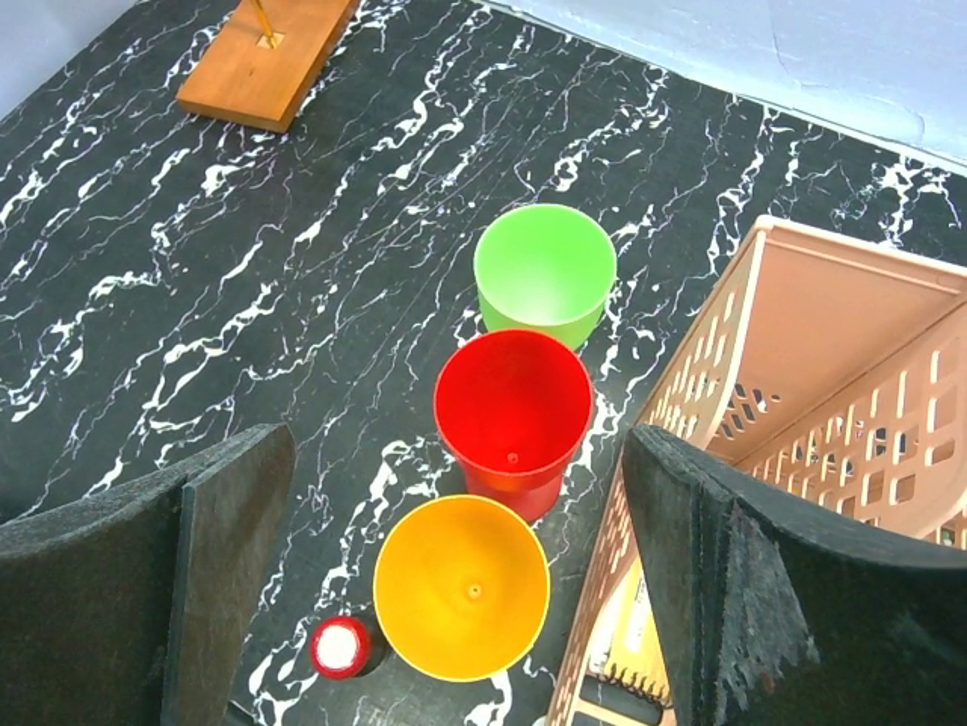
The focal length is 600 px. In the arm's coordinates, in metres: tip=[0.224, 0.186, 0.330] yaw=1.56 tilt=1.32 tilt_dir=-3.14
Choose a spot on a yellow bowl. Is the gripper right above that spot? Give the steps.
Yellow bowl: at (461, 583)
Spot straight below the gripper: (489, 560)
Gap right in the picture ≈ -0.019 m
Gap up in the picture ≈ -0.010 m
Picture right, in the arm's axes = (cos(yaw), sin(yaw)) = (cos(1.56), sin(1.56)) = (0.011, 1.000)
Picture up, in the arm's axes = (-sin(yaw), cos(yaw)) = (-1.000, 0.011)
Move = gap right × picture right + gap up × picture up = -0.019 × (0.011, 1.000) + (-0.010) × (-1.000, 0.011) = (0.010, -0.019) m
Goal = tip + move = (0.224, 0.186) + (0.010, -0.019) = (0.234, 0.167) m
Distance to move = √(0.010² + (-0.019)²) = 0.021 m
Lined up (within 0.02 m)? 0.021 ≥ 0.02, so no
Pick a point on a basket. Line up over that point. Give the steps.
Basket: at (813, 374)
Spot straight below the gripper: (489, 560)
Gap right in the picture ≈ 0.170 m
Gap up in the picture ≈ 0.075 m
Picture right, in the arm's axes = (cos(yaw), sin(yaw)) = (cos(1.56), sin(1.56)) = (0.011, 1.000)
Picture up, in the arm's axes = (-sin(yaw), cos(yaw)) = (-1.000, 0.011)
Move = gap right × picture right + gap up × picture up = 0.170 × (0.011, 1.000) + 0.075 × (-1.000, 0.011) = (-0.073, 0.171) m
Goal = tip + move = (0.224, 0.186) + (-0.073, 0.171) = (0.151, 0.357) m
Distance to move = √((-0.073)² + 0.171²) = 0.186 m
Lined up to begin with (within 0.02 m)? 0.186 ≥ 0.02, so no
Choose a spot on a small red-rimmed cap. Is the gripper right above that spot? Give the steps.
Small red-rimmed cap: at (340, 642)
Spot straight below the gripper: (489, 560)
Gap right in the picture ≈ -0.089 m
Gap up in the picture ≈ -0.044 m
Picture right, in the arm's axes = (cos(yaw), sin(yaw)) = (cos(1.56), sin(1.56)) = (0.011, 1.000)
Picture up, in the arm's axes = (-sin(yaw), cos(yaw)) = (-1.000, 0.011)
Move = gap right × picture right + gap up × picture up = -0.089 × (0.011, 1.000) + (-0.044) × (-1.000, 0.011) = (0.043, -0.089) m
Goal = tip + move = (0.224, 0.186) + (0.043, -0.089) = (0.267, 0.097) m
Distance to move = √(0.043² + (-0.089)²) = 0.099 m
Lined up (within 0.02 m)? 0.099 ≥ 0.02, so no
